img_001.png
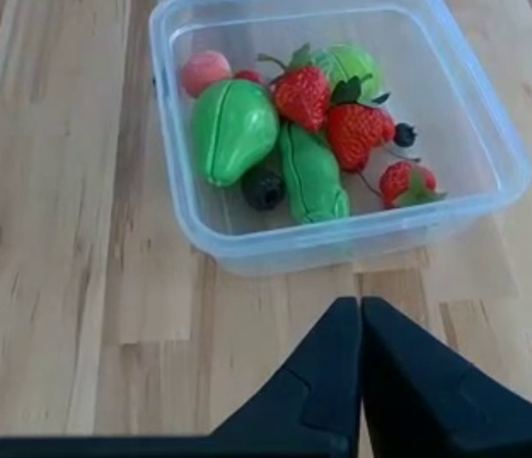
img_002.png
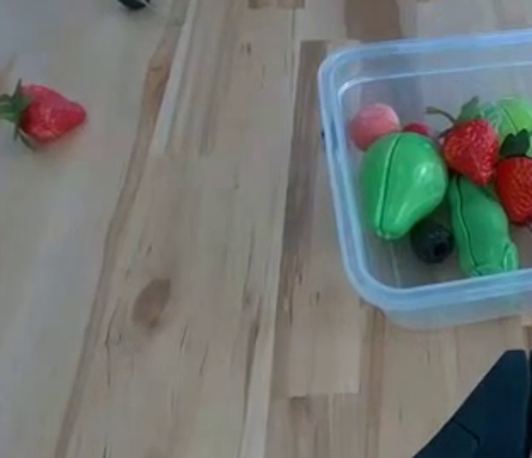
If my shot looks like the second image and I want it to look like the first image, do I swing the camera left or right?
Right.
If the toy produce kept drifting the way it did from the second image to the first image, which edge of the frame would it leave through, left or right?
Left.
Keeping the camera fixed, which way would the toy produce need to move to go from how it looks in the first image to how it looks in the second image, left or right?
Right.
